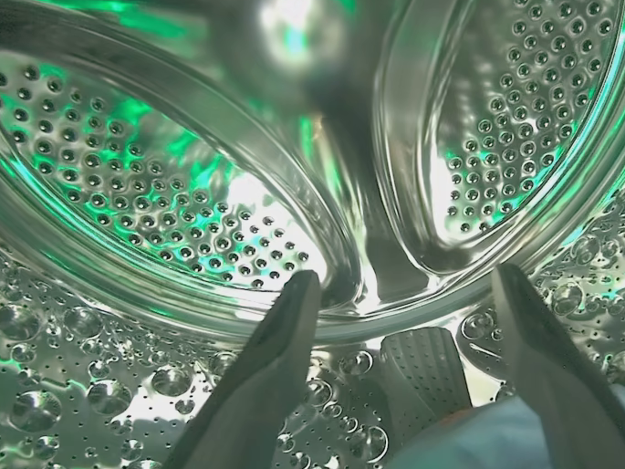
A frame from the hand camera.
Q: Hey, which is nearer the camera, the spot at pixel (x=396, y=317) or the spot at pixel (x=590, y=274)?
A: spot at pixel (x=590, y=274)
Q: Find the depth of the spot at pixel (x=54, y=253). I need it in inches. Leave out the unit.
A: 13.5
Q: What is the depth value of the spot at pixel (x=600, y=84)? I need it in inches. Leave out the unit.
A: 10.6
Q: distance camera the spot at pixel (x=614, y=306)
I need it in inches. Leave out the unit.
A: 9.9
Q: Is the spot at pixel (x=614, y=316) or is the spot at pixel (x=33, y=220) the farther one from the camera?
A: spot at pixel (x=33, y=220)
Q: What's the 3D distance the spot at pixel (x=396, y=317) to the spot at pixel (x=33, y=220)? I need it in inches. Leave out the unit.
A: 10.8
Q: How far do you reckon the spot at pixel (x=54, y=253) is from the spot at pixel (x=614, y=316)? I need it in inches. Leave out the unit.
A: 14.8
